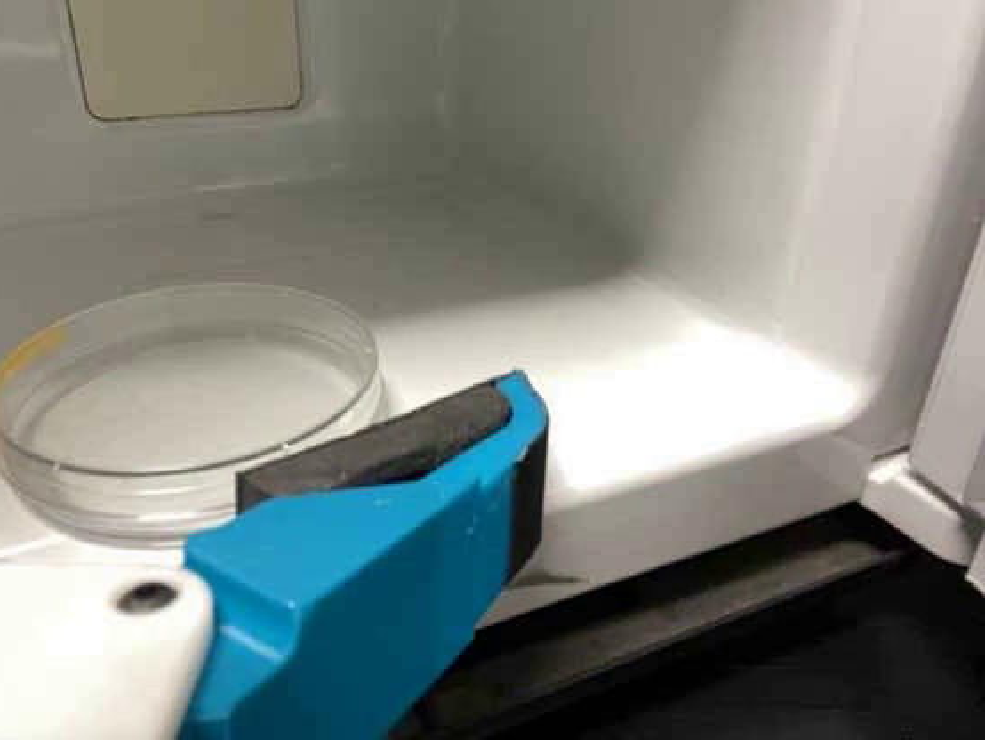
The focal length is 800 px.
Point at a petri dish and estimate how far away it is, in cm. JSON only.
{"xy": [128, 411], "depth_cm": 22.3}
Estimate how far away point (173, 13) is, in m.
0.38
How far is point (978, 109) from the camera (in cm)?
17.8
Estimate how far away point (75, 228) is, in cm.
38.1
